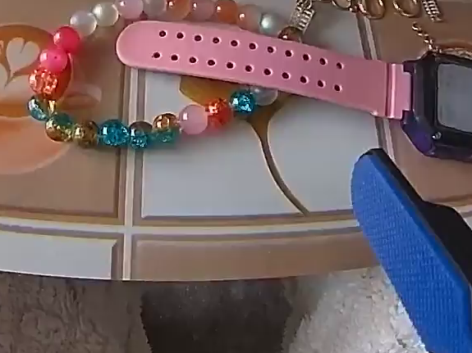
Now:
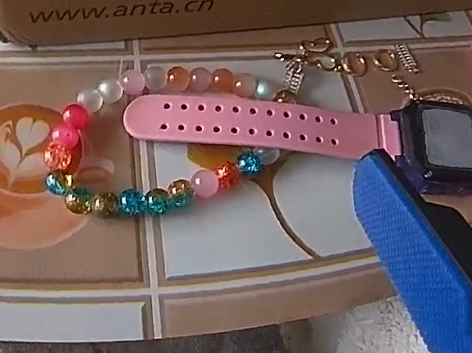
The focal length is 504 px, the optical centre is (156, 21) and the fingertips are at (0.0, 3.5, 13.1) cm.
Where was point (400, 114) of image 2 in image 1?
[414, 65]
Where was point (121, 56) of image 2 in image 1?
out of view
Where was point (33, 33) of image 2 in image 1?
out of view
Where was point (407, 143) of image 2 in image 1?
[417, 99]
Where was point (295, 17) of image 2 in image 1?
out of view
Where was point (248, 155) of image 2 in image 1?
[242, 94]
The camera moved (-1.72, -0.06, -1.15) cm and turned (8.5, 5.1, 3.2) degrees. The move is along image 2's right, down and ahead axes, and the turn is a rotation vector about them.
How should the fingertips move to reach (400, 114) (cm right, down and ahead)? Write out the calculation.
In image 1: (414, 65)
Lens distortion: large, but it has little effect on this depth
Without the rotation = (414, 65) rotated by (-8.5, -5.1, -3.2) degrees = (369, 125)
Parallax in x = 369 − 400 = -31 px
Pixels from centre = 369 − 156 = 213 px
Depth = (focal length × move right − pixels from centre × move ahead) ÷ parallax = (504 × (-1.72) − 213 × (-1.15)) ÷ (-31) = (-866.88 − (-244.95)) ÷ (-31) = -621.93 ÷ (-31) = 20.1 cm
Right of the camera ≈ 10.7 cm
Down from the camera ≈ 4.1 cm
From the fingertips = (right, down, depth) − fingertips = (10.7, 4.1, 20.1) − (0.0, 3.5, 13.1) = (10.7, 0.6, 7.0) cm
Between the fingers? no
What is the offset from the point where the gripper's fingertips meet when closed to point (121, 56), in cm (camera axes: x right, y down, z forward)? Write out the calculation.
In image 1: out of view, so can't triangulate
Depth ≈ 21.3 cm
Right of the camera = (x − centre x) × depth ÷ focal length = (121 − 156) × 21.3 ÷ 504 = -1.5 cm
Down from the camera = (y − centre y) × depth ÷ focal length = (56 − 21) × 21.3 ÷ 504 = 1.5 cm
From the fingertips = (right, down, depth) − fingertips = (-1.5, 1.5, 21.3) − (0.0, 3.5, 13.1) = (-1.5, -2.0, 8.2) cm
Between the fingers? no
